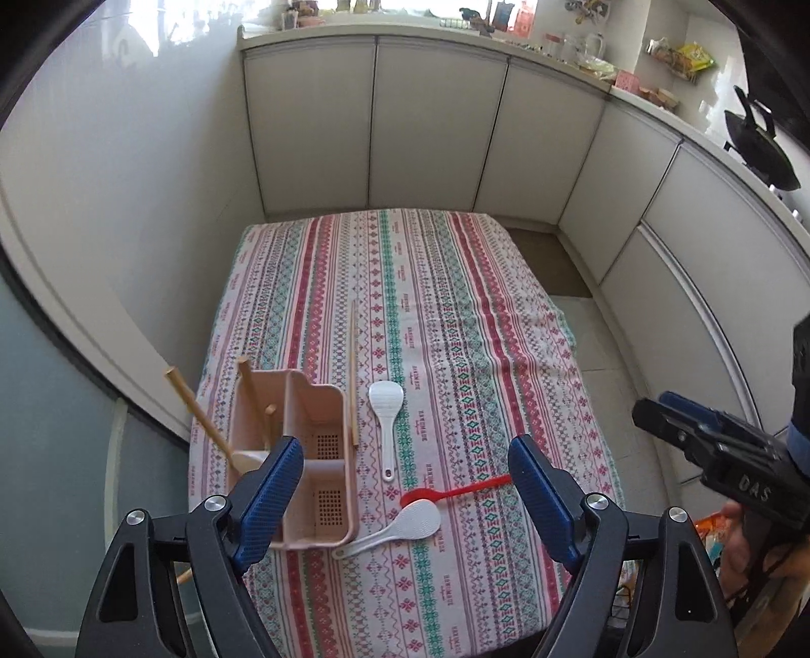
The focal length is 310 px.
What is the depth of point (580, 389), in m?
0.44
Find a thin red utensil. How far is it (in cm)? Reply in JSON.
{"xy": [417, 494], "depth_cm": 33.7}
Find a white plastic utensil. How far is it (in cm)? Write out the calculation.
Position in the image: (386, 396)
Endpoints: (386, 380), (386, 482)
Size in pixels = 482 - 380 = 102 px
True size: about 13.1 cm
Depth = focal length * true size / size in pixels = 310 * 13.1 / 102 = 39.8 cm
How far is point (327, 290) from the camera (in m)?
0.51
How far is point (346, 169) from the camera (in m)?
0.91
